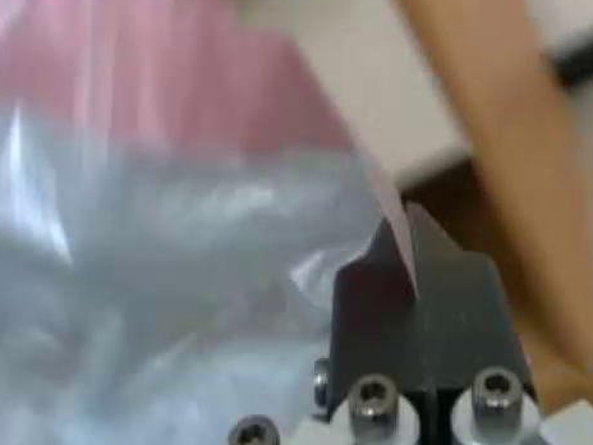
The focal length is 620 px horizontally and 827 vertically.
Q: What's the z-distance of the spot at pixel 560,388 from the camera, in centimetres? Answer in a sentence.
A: The distance between the lens and the spot at pixel 560,388 is 53.9 centimetres.
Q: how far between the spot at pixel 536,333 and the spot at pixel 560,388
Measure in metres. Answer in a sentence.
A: Going straight from the spot at pixel 536,333 to the spot at pixel 560,388 covers 0.041 metres.
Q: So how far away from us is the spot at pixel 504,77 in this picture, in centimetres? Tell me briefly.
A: The spot at pixel 504,77 sits 50.5 centimetres from the camera.
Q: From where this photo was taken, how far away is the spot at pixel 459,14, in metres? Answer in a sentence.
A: The spot at pixel 459,14 lies at roughly 0.425 metres from the camera.
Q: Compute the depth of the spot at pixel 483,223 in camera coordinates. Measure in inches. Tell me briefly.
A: The depth of the spot at pixel 483,223 is 25.6 inches.
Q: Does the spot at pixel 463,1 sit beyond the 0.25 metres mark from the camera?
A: Yes.
